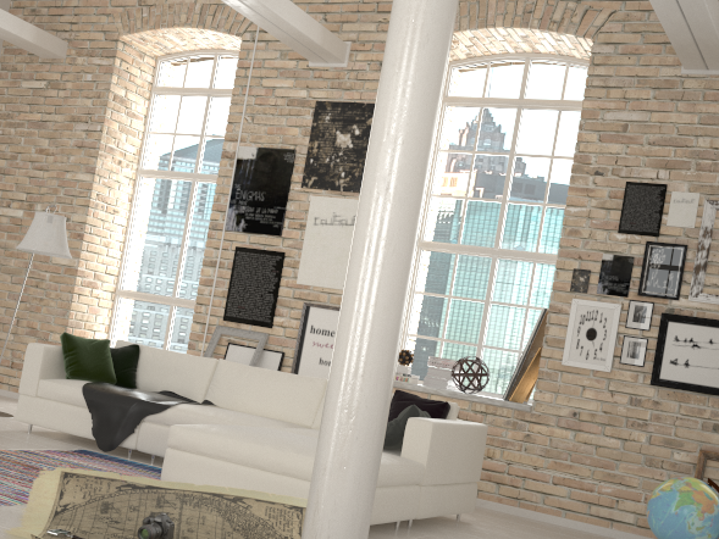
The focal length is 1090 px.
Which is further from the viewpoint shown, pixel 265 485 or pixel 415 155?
pixel 265 485

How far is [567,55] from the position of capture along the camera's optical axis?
9.46 meters

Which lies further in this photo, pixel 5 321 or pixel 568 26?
pixel 5 321

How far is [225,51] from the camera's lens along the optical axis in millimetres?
10944

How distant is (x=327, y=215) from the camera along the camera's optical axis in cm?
942

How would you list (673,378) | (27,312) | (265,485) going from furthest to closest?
1. (27,312)
2. (673,378)
3. (265,485)

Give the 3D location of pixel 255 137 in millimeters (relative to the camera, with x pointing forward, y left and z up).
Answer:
(9875, 946, 1199)

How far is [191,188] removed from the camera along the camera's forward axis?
10.9 m

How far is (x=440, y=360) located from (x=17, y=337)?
14.4 ft

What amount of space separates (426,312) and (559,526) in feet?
7.63

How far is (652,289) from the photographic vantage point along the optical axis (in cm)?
823

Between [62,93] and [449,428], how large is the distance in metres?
6.11

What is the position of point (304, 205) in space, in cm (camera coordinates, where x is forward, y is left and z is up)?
(956, 49, 56)

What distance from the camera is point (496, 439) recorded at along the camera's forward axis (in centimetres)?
855

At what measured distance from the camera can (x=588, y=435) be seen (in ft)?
27.1

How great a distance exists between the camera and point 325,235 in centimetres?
940

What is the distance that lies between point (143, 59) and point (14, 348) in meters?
3.24

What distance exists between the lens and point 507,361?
9.33 metres

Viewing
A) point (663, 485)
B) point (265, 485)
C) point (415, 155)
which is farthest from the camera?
point (663, 485)

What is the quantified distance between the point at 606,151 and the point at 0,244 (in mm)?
6111

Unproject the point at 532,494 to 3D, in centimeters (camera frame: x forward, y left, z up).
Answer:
(837, -131, -171)

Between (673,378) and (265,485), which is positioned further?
(673,378)

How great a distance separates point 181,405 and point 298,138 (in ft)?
10.4
